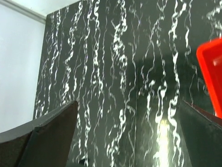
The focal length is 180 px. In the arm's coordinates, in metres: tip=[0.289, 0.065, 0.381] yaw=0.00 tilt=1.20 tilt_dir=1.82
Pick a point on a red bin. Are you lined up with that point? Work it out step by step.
Red bin: pixel (204, 56)
Spot straight below the gripper: (206, 118)
Gap right in the picture ≈ 0.025 m
Gap up in the picture ≈ 0.138 m
Picture right, in the arm's axes = (cos(yaw), sin(yaw)) = (cos(0.00), sin(0.00)) = (1.000, 0.000)
Picture up, in the arm's axes = (-sin(yaw), cos(yaw)) = (0.000, 1.000)
Move = gap right * picture right + gap up * picture up = 0.025 * (1.000, 0.000) + 0.138 * (0.000, 1.000) = (0.025, 0.138) m
New position = tip + move = (0.289, 0.065) + (0.025, 0.138) = (0.314, 0.203) m
Distance to move = sqrt(0.025^2 + 0.138^2) = 0.140 m
Lined up (within 0.02 m)? 0.140 >= 0.02, so no
